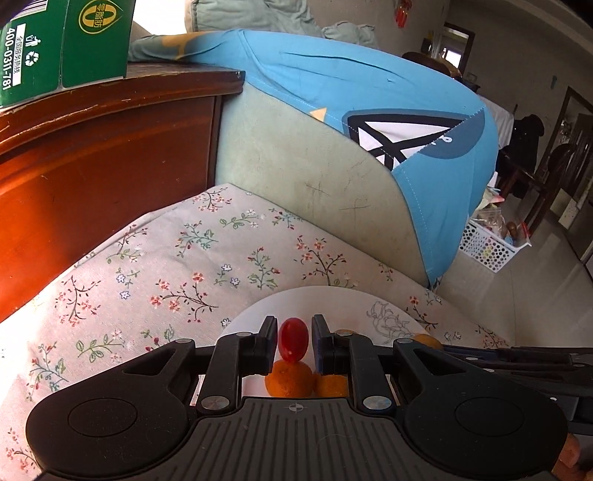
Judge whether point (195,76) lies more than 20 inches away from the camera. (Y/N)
N
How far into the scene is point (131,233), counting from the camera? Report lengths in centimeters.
The depth is 26.2 centimeters.
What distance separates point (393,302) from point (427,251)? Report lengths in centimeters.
Roughly 6.5 centimeters.
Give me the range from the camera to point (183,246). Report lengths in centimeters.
The depth is 26.6 centimeters.
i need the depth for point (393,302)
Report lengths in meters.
I'd estimate 0.264 meters.
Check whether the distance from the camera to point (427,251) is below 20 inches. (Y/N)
Y
